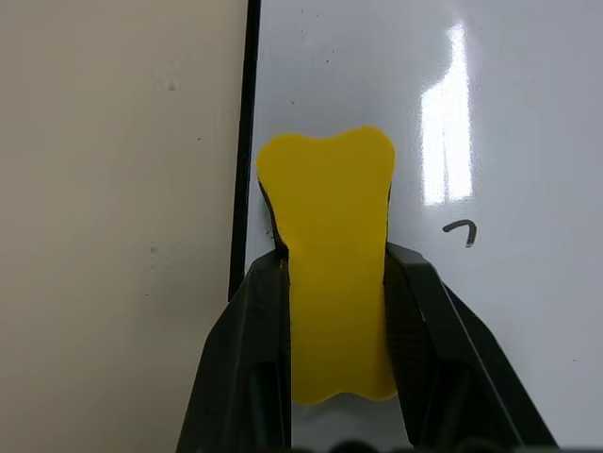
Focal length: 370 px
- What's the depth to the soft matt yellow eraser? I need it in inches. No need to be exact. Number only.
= 3
